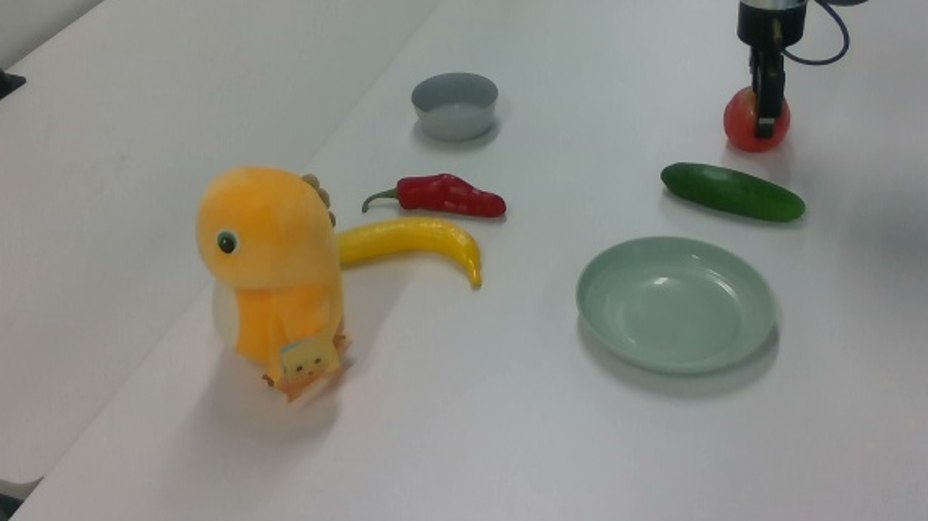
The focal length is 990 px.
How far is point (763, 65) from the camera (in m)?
1.156
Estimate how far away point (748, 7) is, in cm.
114.3
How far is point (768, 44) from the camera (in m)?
1.141
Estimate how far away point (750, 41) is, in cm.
115.2
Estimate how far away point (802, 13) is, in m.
1.127
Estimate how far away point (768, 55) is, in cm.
115.0
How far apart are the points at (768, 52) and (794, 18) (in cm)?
4.8
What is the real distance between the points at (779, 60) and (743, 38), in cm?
4.9
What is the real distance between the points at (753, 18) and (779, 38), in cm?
3.7
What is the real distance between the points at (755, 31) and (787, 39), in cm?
3.8
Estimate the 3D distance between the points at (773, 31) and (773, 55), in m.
0.032
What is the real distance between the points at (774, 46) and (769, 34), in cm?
1.6
